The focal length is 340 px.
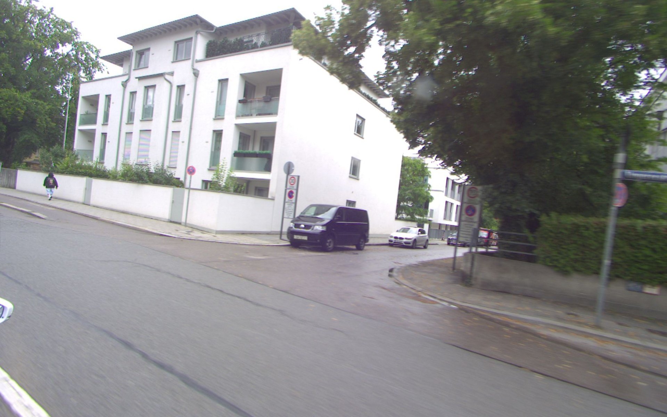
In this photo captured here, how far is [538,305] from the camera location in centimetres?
763

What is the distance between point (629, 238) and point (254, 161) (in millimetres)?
17441

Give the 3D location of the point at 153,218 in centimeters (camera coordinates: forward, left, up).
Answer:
(1701, 899, -1)

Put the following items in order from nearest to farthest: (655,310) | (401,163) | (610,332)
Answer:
(610,332) → (655,310) → (401,163)

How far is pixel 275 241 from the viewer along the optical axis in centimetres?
1490

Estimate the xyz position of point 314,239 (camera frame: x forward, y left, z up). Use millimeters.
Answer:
(13314, 782, -797)

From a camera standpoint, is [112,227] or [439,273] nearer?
[439,273]

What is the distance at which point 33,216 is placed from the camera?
567 inches

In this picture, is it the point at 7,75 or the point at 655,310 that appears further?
the point at 7,75

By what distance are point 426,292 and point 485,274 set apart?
76.5 inches

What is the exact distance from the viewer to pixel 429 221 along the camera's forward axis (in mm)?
40240

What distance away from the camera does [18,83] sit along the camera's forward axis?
33.3 meters

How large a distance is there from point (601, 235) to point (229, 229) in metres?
13.0

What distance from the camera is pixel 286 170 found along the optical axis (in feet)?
51.9

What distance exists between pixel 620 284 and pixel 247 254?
9.42 metres

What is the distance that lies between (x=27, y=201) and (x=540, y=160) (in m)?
25.0

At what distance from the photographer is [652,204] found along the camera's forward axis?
825 cm

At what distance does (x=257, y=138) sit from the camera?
2039 cm

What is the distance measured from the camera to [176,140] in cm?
2206

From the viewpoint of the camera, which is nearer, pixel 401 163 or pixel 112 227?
pixel 112 227

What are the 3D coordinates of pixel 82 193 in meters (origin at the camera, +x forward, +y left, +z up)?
(20.91, 15.42, 1.45)

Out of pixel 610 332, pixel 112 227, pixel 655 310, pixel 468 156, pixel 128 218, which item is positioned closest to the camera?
pixel 610 332

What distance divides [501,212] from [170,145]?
67.4ft
